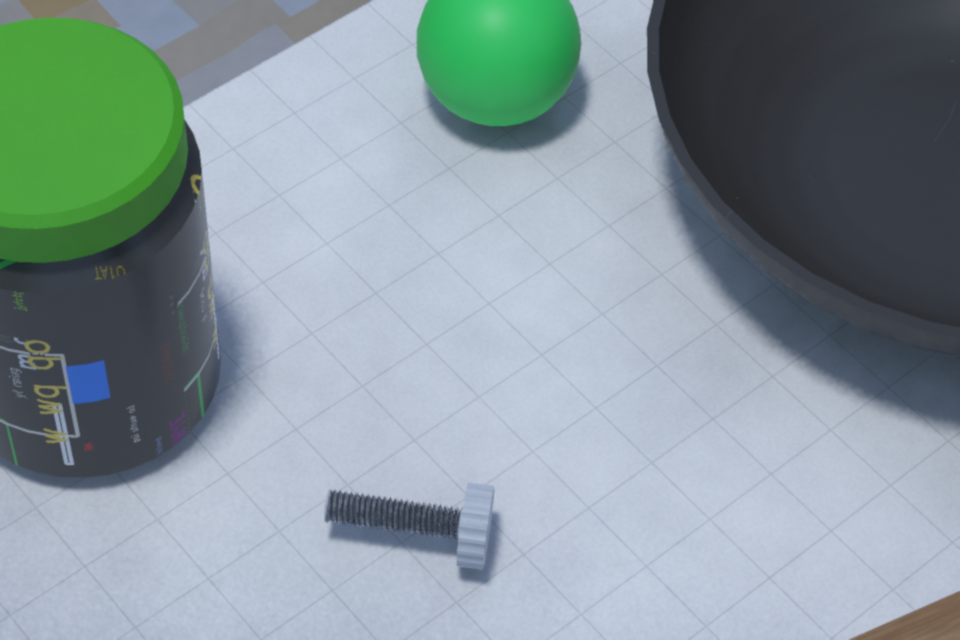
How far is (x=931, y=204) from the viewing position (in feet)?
1.894

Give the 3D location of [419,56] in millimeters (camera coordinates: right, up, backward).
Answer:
(-16, 68, -577)

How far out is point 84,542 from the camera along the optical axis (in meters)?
0.514

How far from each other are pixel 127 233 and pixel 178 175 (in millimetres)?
17

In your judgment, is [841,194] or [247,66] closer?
[841,194]

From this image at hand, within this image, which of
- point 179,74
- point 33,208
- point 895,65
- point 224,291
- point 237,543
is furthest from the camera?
point 179,74

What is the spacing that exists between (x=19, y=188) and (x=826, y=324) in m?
0.210

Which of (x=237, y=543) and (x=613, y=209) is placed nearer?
(x=237, y=543)

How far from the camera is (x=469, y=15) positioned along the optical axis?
0.562 m

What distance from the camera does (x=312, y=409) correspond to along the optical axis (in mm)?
538

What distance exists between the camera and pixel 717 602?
511mm

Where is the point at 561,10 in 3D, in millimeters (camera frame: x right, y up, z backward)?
(21, 78, -569)

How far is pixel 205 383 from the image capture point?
1.713ft

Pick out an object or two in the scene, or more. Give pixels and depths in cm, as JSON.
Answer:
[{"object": "bolt", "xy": [423, 518], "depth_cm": 50.6}]

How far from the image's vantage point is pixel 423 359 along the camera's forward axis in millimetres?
548

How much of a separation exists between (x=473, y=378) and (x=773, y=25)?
0.134 meters

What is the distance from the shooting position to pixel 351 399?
54.0 cm
